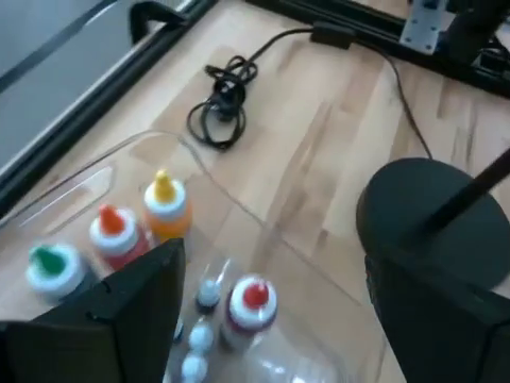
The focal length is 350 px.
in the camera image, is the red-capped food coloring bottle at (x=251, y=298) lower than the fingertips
yes
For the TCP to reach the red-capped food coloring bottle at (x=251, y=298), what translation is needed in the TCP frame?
left by 0.9 centimeters / down by 7.1 centimeters / forward by 7.3 centimeters
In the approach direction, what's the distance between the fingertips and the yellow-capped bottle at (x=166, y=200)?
approximately 11.6 centimeters
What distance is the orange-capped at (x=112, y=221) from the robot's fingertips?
approximately 13.6 centimeters
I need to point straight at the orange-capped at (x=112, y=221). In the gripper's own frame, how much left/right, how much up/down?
left by 9.3 centimeters / down by 3.1 centimeters
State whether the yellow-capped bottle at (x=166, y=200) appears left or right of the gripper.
left
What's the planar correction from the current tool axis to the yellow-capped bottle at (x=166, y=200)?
left by 6.5 centimeters / down by 2.6 centimeters
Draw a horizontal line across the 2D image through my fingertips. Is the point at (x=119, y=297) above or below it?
below
